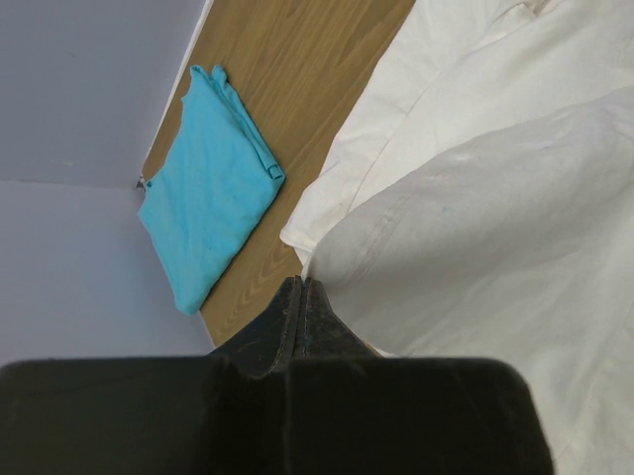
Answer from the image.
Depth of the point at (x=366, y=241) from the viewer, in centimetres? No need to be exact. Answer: roughly 17 centimetres
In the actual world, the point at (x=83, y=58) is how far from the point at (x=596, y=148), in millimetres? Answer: roughly 554 millimetres
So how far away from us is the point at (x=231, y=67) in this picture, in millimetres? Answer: roughly 459 millimetres
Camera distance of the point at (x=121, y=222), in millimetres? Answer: roughly 618 millimetres
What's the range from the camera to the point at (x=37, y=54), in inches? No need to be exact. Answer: roughly 18 inches
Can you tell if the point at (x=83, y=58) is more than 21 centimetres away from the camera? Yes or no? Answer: yes
